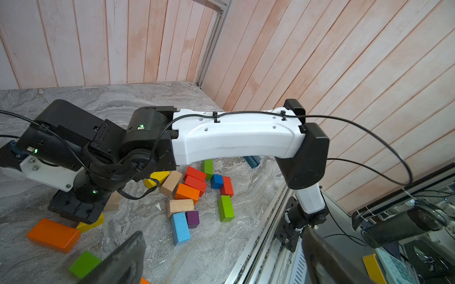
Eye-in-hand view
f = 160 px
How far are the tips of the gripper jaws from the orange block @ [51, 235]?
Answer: 336 mm.
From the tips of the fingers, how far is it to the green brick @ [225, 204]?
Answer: 353 mm.
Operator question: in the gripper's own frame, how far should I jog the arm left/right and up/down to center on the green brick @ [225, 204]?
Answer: 5 mm right and 243 mm down.
